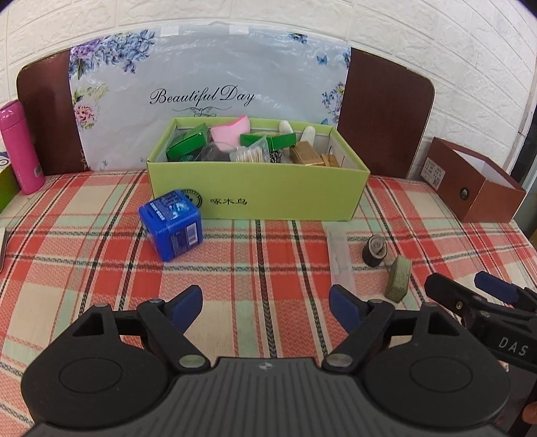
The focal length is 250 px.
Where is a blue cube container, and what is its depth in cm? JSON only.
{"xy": [170, 219], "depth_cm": 25.0}
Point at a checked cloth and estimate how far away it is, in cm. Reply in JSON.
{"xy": [79, 249], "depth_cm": 26.3}
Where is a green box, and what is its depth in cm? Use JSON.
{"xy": [224, 190], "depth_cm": 30.1}
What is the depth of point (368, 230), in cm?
35.4
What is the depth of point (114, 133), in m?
0.369
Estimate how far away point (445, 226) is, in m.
0.384
